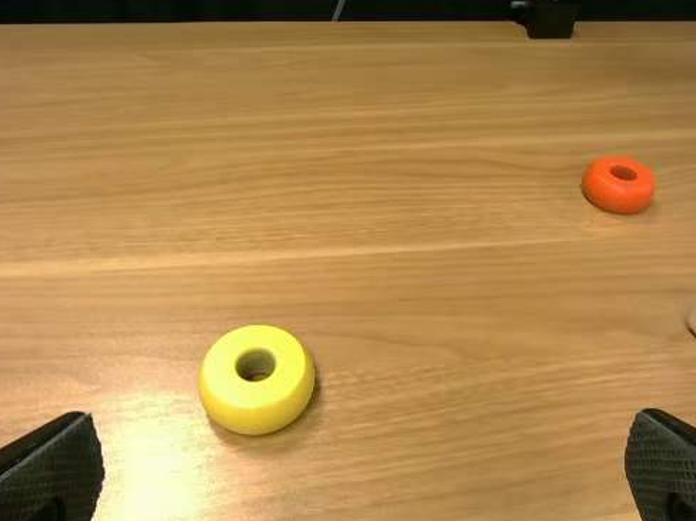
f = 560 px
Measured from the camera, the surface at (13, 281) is 0.29 m away.
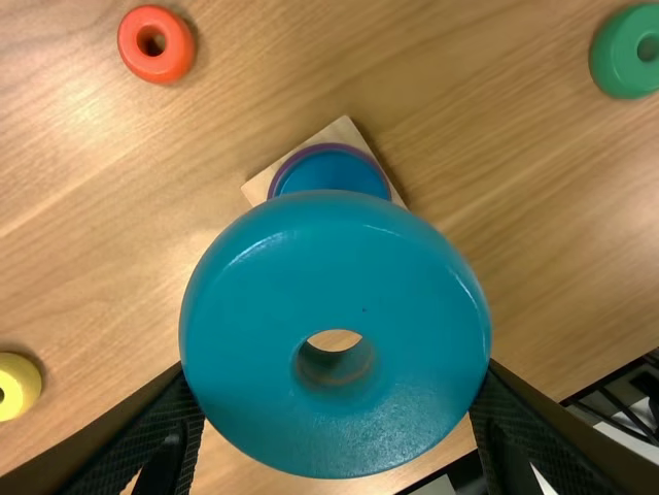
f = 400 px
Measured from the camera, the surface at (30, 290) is 0.28 m away.
